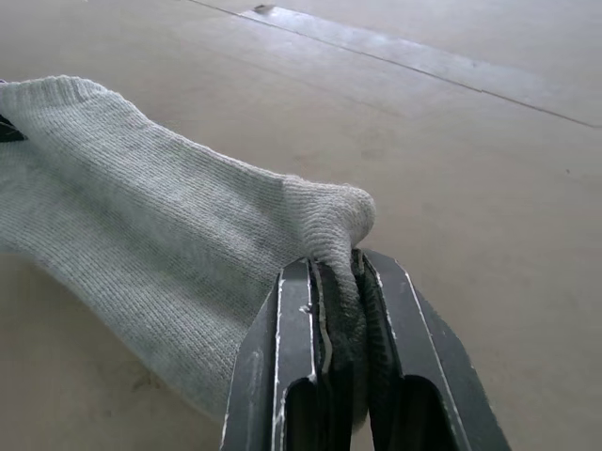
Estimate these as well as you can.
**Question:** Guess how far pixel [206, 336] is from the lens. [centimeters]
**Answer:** 10.1

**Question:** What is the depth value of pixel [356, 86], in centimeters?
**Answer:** 18.9

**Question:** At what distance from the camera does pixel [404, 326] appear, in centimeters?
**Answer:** 6.5

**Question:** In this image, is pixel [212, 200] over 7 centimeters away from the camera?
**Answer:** Yes

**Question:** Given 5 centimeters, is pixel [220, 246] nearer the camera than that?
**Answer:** No

